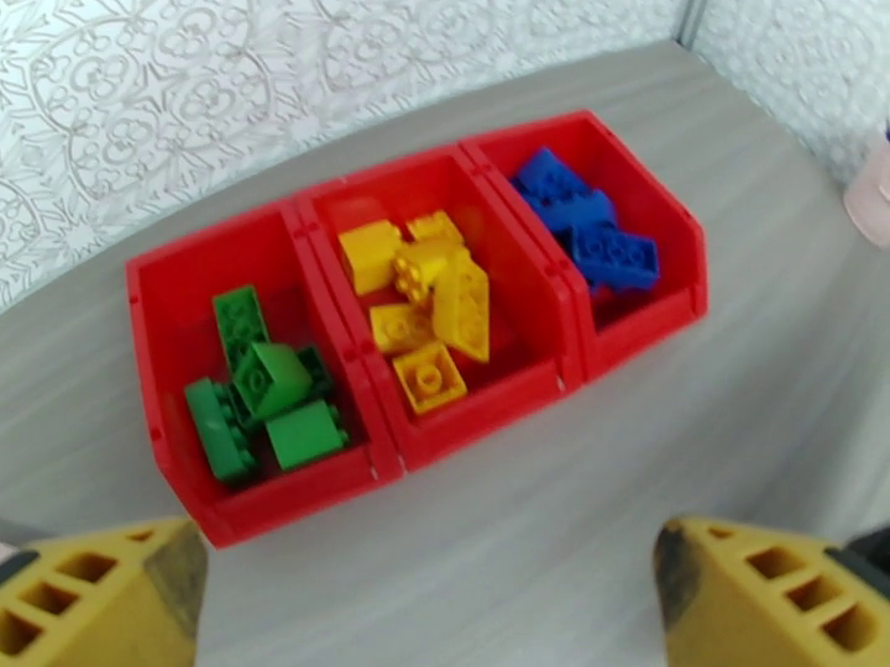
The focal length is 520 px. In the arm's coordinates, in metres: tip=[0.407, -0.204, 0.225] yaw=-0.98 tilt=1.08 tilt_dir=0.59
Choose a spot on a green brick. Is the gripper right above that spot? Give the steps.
Green brick: at (308, 432)
Going straight down, the gripper lands at: (412, 599)
Error right in the image ≈ -0.060 m
Error up in the image ≈ 0.092 m
Image right, in the arm's axes = (cos(yaw), sin(yaw)) = (cos(-0.98), sin(-0.98)) = (0.557, -0.830)
Image up, in the arm's axes = (-sin(yaw), cos(yaw)) = (0.830, 0.557)
Move = error right · image right + error up · image up = -0.060 · (0.557, -0.830) + 0.092 · (0.830, 0.557) = (0.043, 0.101) m
New position = tip + move = (0.407, -0.204) + (0.043, 0.101) = (0.450, -0.103) m
Length of the move = √(0.043² + 0.101²) = 0.110 m
Lined up (within 0.02 m)? 0.110 ≥ 0.02, so no
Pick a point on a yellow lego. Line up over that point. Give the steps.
Yellow lego: at (370, 247)
Going straight down, the gripper lands at: (412, 599)
Error right in the image ≈ -0.031 m
Error up in the image ≈ 0.223 m
Image right, in the arm's axes = (cos(yaw), sin(yaw)) = (cos(-0.98), sin(-0.98)) = (0.557, -0.830)
Image up, in the arm's axes = (-sin(yaw), cos(yaw)) = (0.830, 0.557)
Move = error right · image right + error up · image up = -0.031 · (0.557, -0.830) + 0.223 · (0.830, 0.557) = (0.168, 0.150) m
New position = tip + move = (0.407, -0.204) + (0.168, 0.150) = (0.575, -0.054) m
Length of the move = √(0.168² + 0.150²) = 0.225 m
Lined up before the move (within 0.02 m)? 0.225 ≥ 0.02, so no
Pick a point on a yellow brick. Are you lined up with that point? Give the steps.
Yellow brick: at (462, 303)
Going straight down, the gripper lands at: (412, 599)
Error right in the image ≈ 0.030 m
Error up in the image ≈ 0.176 m
Image right, in the arm's axes = (cos(yaw), sin(yaw)) = (cos(-0.98), sin(-0.98)) = (0.557, -0.830)
Image up, in the arm's axes = (-sin(yaw), cos(yaw)) = (0.830, 0.557)
Move = error right · image right + error up · image up = 0.030 · (0.557, -0.830) + 0.176 · (0.830, 0.557) = (0.163, 0.073) m
New position = tip + move = (0.407, -0.204) + (0.163, 0.073) = (0.570, -0.131) m
Length of the move = √(0.163² + 0.073²) = 0.179 m
Lined up (within 0.02 m)? 0.179 ≥ 0.02, so no
